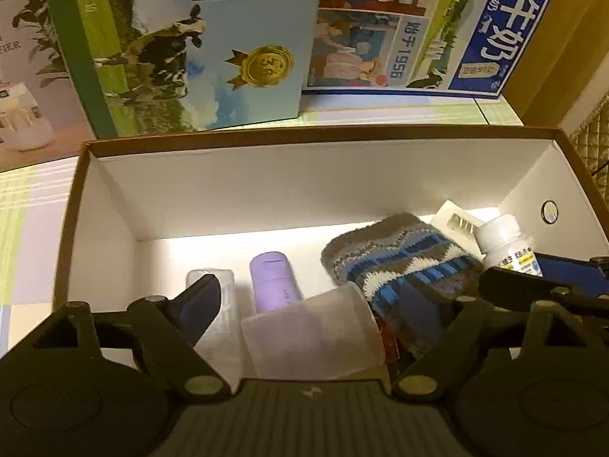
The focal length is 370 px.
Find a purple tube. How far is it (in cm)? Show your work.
Location: (273, 280)
Edge pixels: (252, 286), (293, 274)
Apparent span = sqrt((293 - 252)^2 + (286 - 274)^2) = 43 px
Actual span ≈ 2.9 cm
Depth = focal length * actual span / apparent span = 370 * 2.9 / 43 = 25.0 cm
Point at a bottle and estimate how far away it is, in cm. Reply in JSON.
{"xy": [507, 245], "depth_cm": 16.1}
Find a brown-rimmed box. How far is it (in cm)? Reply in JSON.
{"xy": [321, 133], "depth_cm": 20.8}
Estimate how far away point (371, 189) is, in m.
0.263
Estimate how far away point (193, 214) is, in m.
0.252
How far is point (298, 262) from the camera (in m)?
0.281
